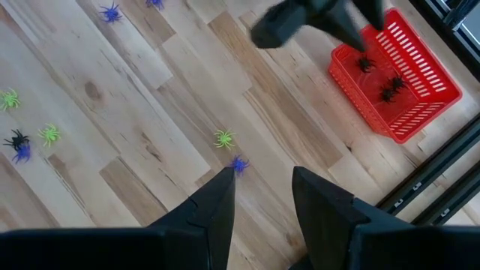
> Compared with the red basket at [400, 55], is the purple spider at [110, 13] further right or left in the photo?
Left
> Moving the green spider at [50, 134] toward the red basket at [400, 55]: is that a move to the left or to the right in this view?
Right
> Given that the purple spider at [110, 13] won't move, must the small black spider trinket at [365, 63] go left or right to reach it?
Left
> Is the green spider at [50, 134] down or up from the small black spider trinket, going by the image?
Down
